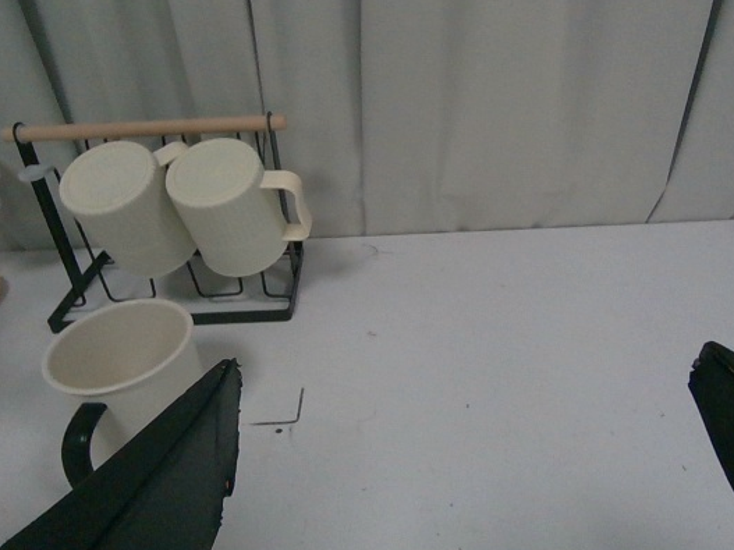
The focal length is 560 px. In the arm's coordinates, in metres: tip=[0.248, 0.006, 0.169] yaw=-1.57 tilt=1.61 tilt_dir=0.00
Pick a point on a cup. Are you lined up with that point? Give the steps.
Cup: pixel (220, 188)
Going straight down, the gripper lands: below the picture
Gap right in the picture ≈ -0.148 m
Gap up in the picture ≈ 0.319 m
Picture right, in the arm's axes = (cos(yaw), sin(yaw)) = (cos(-1.57), sin(-1.57)) = (0.001, -1.000)
Picture up, in the arm's axes = (-sin(yaw), cos(yaw)) = (1.000, 0.001)
Move = gap right · picture right + gap up · picture up = -0.148 · (0.001, -1.000) + 0.319 · (1.000, 0.001) = (0.319, 0.148) m
New position = tip + move = (0.248, 0.006) + (0.319, 0.148) = (0.567, 0.154) m
Length of the move = √(0.319² + 0.148²) = 0.352 m
Lined up (within 0.02 m)? 0.352 ≥ 0.02, so no
